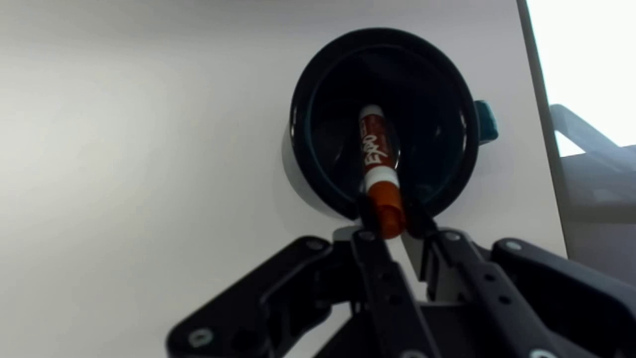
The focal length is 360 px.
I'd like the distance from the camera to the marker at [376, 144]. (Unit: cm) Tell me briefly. Measured from the camera, the marker at [376, 144] is 19.8 centimetres away.
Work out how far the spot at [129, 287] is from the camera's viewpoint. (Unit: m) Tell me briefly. In this image, the depth of the spot at [129, 287] is roughly 0.238 metres.
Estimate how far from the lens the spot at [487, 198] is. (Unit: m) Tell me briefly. Seen from the camera, the spot at [487, 198] lies at a depth of 0.296 metres.
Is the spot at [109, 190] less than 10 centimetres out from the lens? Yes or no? No
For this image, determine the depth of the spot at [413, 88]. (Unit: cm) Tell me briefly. From the lens, the spot at [413, 88] is about 21.1 centimetres away.
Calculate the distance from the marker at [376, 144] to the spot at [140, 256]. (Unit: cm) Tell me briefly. The marker at [376, 144] and the spot at [140, 256] sit about 17.1 centimetres from each other.
